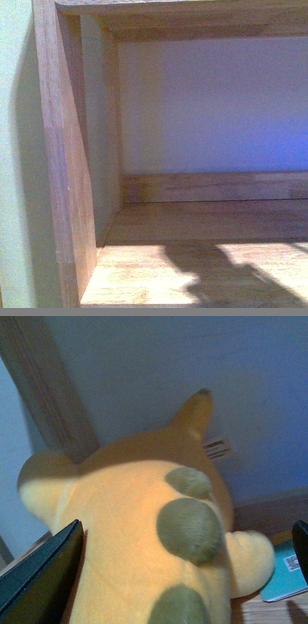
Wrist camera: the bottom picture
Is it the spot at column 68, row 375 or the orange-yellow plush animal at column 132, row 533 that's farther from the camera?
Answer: The spot at column 68, row 375 is further.
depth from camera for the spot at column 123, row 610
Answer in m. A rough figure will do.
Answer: 0.08 meters, roughly.
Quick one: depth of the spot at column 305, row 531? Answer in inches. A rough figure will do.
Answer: Roughly 4 inches from the viewpoint.
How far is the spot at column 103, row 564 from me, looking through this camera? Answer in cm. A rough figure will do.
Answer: It's roughly 9 centimeters from the lens.
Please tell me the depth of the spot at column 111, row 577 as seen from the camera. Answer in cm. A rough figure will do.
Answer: The depth is 9 centimeters.
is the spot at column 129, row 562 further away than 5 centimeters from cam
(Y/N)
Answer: Y
